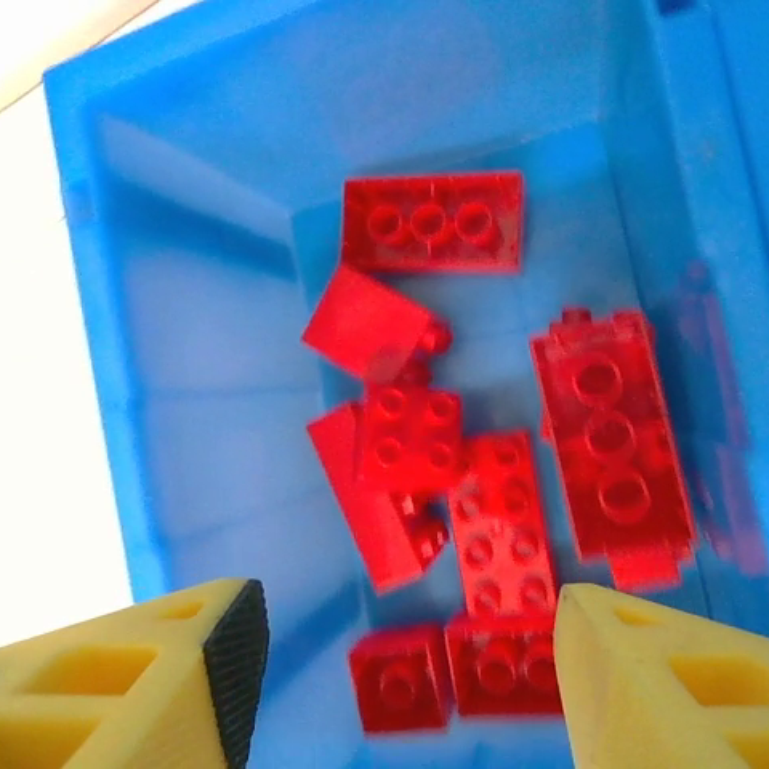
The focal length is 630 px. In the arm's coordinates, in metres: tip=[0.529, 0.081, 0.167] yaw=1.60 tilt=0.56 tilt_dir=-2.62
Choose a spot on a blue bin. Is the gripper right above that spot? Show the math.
Blue bin: at (678, 132)
Going straight down, the gripper lands at: (510, 490)
Offset right in the picture ≈ 0.042 m
Offset up in the picture ≈ 0.082 m
Picture right, in the arm's axes = (cos(yaw), sin(yaw)) = (cos(1.60), sin(1.60)) = (-0.029, 1.000)
Picture up, in the arm's axes = (-sin(yaw), cos(yaw)) = (-1.000, -0.029)
Move = offset right × picture right + offset up × picture up = 0.042 × (-0.029, 1.000) + 0.082 × (-1.000, -0.029) = (-0.083, 0.040) m
New position = tip + move = (0.529, 0.081) + (-0.083, 0.040) = (0.446, 0.121) m
Distance to move = √((-0.083)² + 0.040²) = 0.092 m
Lined up (within 0.02 m)? 0.092 ≥ 0.02, so no
